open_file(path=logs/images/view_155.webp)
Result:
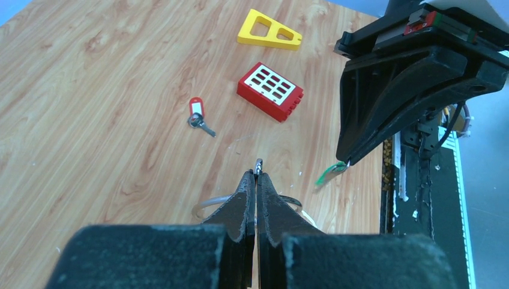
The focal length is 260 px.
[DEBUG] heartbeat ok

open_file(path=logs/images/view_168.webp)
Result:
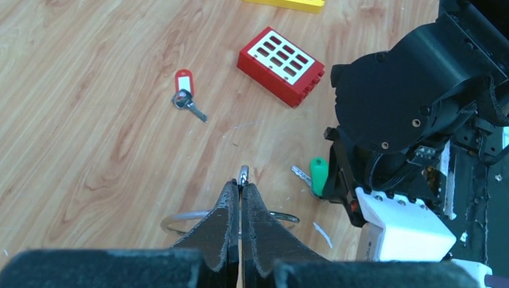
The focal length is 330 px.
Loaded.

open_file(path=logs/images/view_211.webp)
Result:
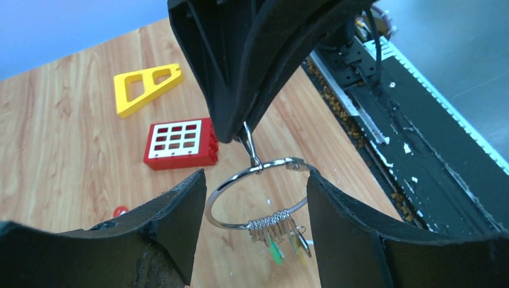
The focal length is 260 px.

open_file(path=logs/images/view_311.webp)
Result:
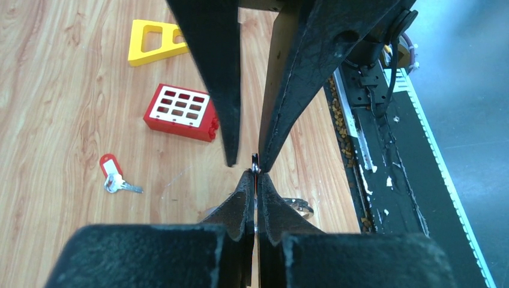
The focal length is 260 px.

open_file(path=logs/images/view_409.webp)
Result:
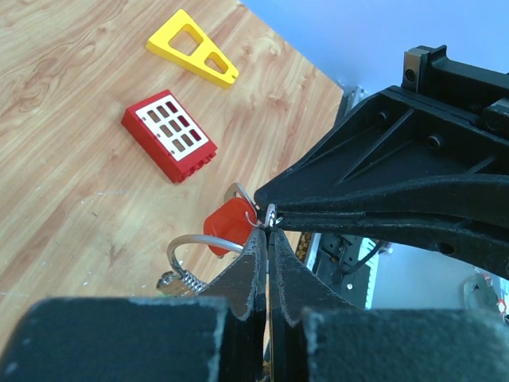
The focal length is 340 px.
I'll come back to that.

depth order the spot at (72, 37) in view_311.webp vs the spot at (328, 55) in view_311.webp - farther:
the spot at (72, 37) in view_311.webp
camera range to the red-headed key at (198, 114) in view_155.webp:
42.4 centimetres
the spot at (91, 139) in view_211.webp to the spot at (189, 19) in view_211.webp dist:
39.5 centimetres
